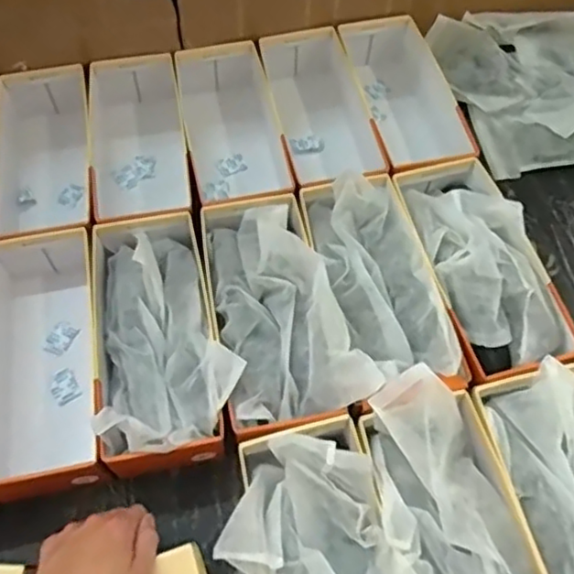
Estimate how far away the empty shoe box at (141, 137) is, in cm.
91.3
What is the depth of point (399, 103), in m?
0.884
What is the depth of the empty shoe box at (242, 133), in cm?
91.3
